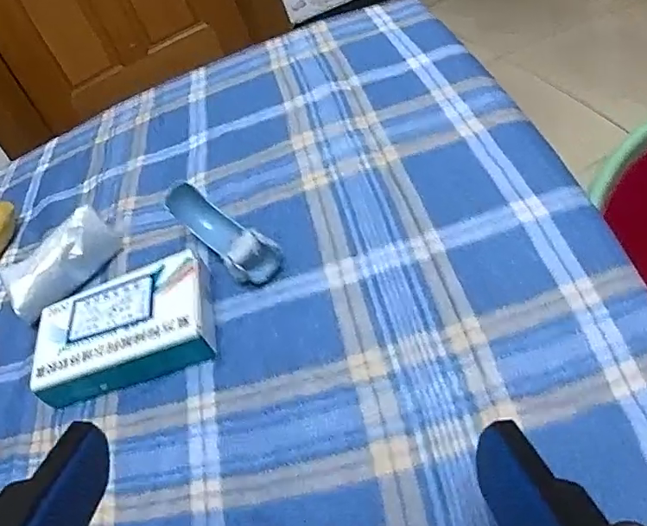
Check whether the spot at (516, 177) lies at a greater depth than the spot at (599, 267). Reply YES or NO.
YES
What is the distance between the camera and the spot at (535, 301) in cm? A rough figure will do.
19 centimeters
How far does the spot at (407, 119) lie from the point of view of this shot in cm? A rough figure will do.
28 centimeters
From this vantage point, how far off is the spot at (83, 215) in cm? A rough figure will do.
26 centimeters
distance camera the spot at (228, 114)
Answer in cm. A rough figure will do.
35 centimeters
